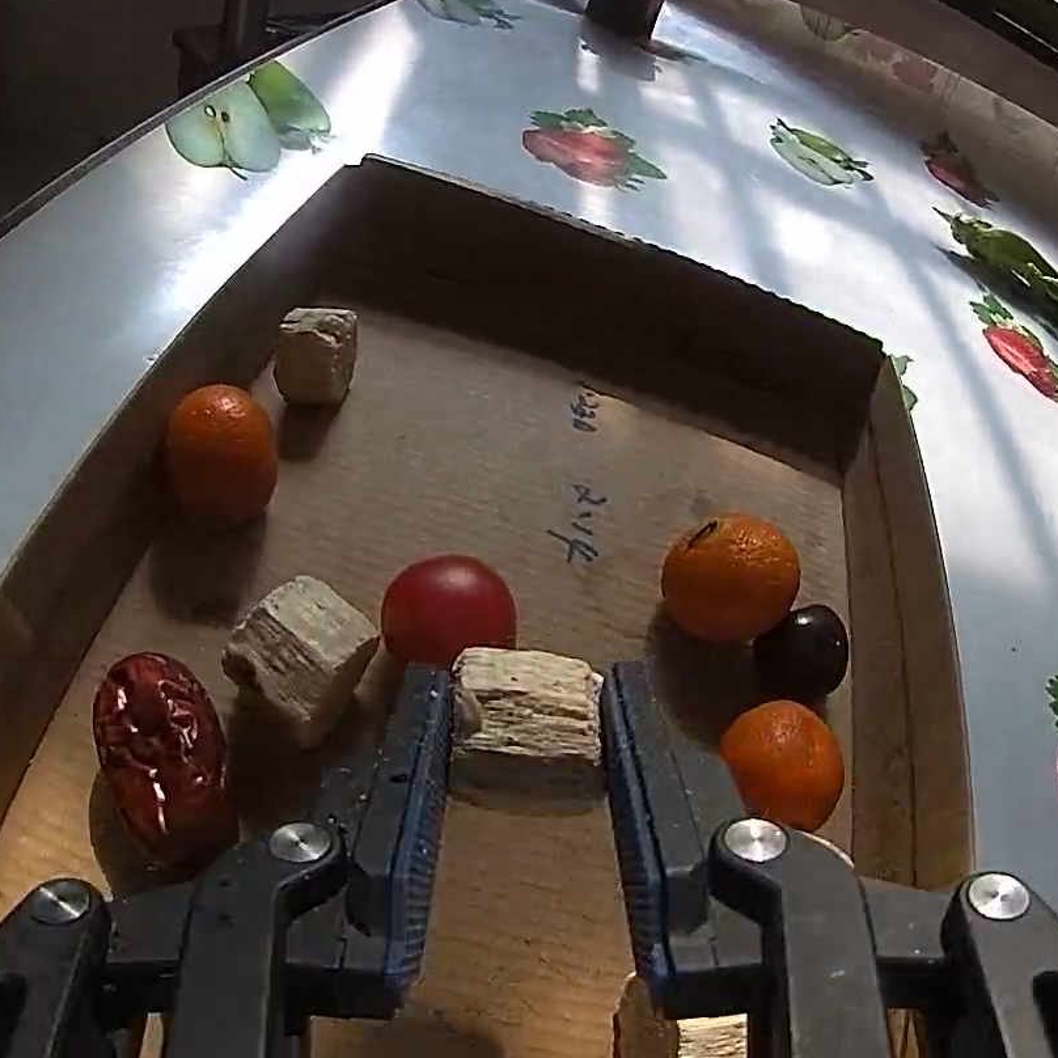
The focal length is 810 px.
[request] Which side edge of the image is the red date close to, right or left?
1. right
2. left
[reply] 2.
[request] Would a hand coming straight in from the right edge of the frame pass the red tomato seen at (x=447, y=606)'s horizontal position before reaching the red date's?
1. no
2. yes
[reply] 2.
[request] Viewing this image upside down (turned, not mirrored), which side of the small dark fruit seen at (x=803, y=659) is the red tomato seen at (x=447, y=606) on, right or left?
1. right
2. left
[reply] 1.
